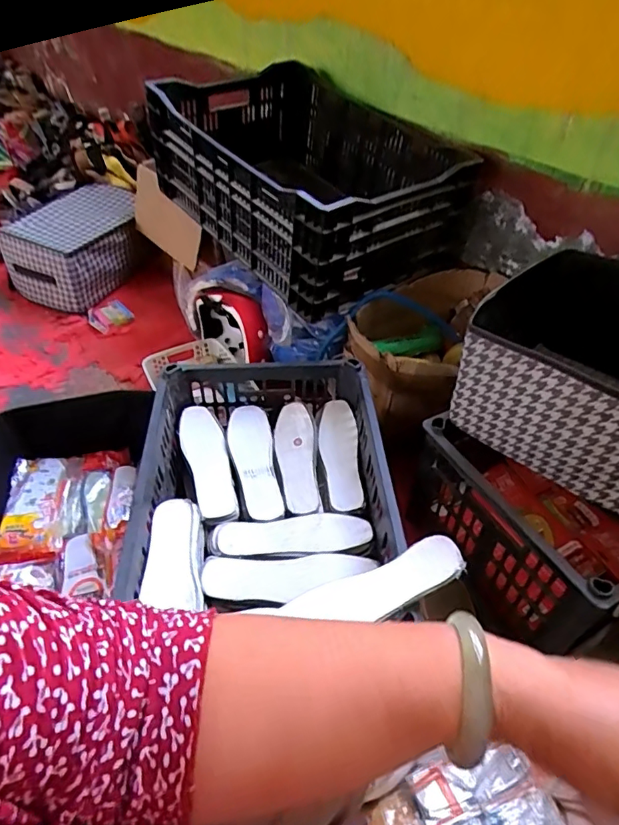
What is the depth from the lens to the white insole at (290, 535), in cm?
75.1
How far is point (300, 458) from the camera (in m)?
0.836
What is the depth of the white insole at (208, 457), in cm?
83.4
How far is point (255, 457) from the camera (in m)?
0.830
